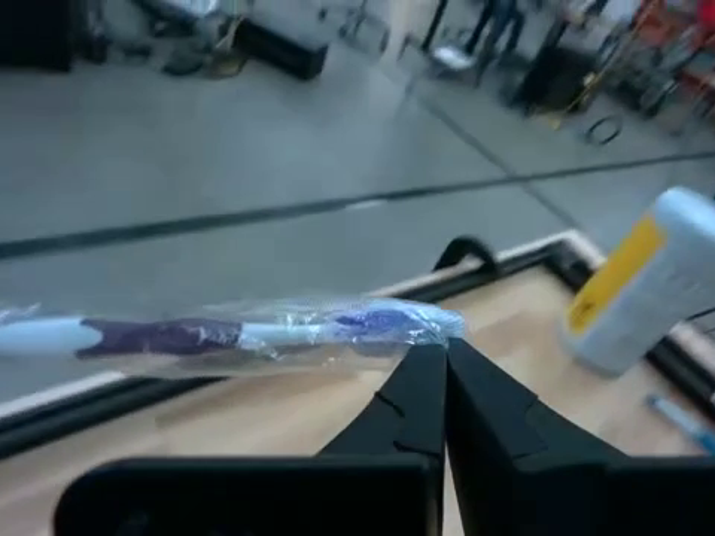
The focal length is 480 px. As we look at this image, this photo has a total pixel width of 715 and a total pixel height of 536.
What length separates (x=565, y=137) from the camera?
13.426 ft

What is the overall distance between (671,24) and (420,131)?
10.456ft

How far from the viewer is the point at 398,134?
307.3 centimetres

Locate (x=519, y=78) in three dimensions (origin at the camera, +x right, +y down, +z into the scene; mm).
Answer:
(1411, -1656, 4101)

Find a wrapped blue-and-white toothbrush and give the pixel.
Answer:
(200, 334)

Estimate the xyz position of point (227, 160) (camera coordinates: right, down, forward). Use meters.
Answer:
(-0.596, -0.498, 2.285)

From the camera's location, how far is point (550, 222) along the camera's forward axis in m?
2.82

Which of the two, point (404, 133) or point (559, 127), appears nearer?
point (404, 133)

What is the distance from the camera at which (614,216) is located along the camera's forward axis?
3115 mm

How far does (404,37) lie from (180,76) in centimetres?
229.9

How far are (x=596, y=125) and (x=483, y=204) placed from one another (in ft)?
8.04

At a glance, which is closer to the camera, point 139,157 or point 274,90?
point 139,157

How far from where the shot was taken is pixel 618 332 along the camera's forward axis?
0.54 meters

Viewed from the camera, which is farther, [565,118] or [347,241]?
[565,118]

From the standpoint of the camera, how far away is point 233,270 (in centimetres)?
178.0

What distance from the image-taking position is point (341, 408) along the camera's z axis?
1.411ft

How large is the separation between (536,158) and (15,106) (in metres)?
3.09

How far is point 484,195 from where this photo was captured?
9.228ft
